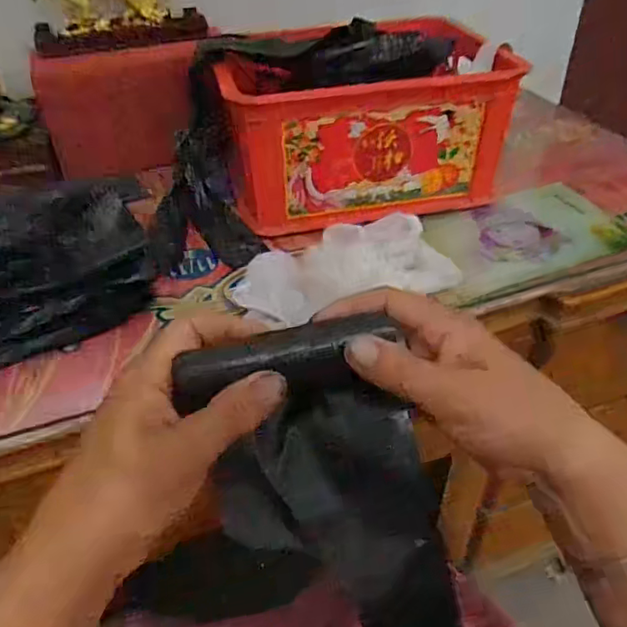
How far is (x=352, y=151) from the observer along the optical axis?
57.5 cm

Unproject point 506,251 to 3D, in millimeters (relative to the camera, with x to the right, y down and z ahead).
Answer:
(203, -65, 592)

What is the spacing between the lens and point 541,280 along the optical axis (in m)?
0.556

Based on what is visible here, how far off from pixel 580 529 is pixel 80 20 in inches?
28.84

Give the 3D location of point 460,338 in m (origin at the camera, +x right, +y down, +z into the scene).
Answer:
(0.073, 0.012, 0.278)

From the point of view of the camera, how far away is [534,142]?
0.745 m

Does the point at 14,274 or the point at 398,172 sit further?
the point at 398,172

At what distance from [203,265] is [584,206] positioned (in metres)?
0.450

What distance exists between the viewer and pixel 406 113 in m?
0.562

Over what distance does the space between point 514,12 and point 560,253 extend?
68.6 centimetres

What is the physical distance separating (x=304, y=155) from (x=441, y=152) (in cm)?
15.0

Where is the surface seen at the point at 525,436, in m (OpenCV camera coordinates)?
(0.098, 0.057, 0.261)

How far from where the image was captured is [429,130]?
22.82 inches

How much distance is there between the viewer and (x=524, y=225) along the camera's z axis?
0.628 metres

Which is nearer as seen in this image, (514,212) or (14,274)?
(14,274)

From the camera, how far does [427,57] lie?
623mm

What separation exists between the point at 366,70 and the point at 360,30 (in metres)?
0.041

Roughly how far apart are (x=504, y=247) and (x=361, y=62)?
26.2cm

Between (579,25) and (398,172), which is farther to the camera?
(579,25)

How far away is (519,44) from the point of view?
1061mm

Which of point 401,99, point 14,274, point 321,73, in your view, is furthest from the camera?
point 321,73

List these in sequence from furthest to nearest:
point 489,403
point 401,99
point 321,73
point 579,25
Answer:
point 579,25 → point 321,73 → point 401,99 → point 489,403

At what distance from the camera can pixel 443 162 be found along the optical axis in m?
0.608
